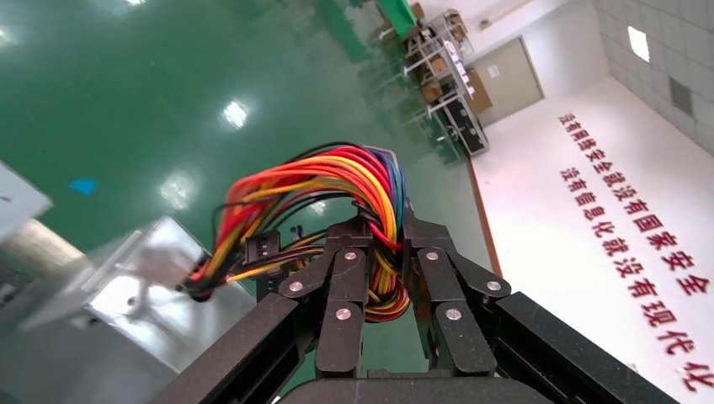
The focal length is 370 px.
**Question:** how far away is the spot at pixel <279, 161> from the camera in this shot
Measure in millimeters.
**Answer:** About 2082 millimeters

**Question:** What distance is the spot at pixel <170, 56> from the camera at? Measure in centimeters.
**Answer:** About 163.6 centimeters

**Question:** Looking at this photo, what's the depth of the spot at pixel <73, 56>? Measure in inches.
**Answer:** About 48.7 inches

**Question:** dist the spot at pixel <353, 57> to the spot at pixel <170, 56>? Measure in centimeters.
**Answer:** About 275.0 centimeters

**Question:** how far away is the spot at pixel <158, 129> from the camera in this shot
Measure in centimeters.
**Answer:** About 143.6 centimeters

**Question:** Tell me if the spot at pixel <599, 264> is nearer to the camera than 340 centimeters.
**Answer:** No

